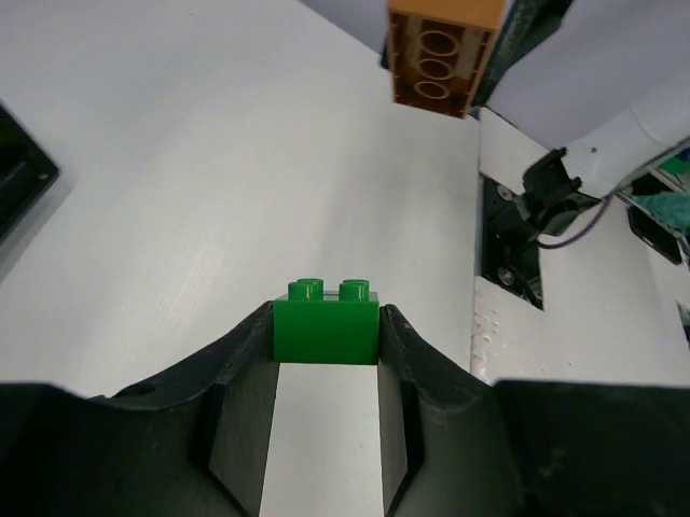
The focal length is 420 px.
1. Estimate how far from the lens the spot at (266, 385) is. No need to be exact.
5 in.
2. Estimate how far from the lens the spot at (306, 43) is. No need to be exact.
24 in.
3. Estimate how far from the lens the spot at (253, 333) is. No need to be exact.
4 in.
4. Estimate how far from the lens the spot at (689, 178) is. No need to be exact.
88 in.
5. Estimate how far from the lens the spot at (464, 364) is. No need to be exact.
19 in.
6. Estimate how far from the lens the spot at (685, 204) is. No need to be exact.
79 in.
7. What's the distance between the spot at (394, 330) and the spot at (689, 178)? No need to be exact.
112 in.
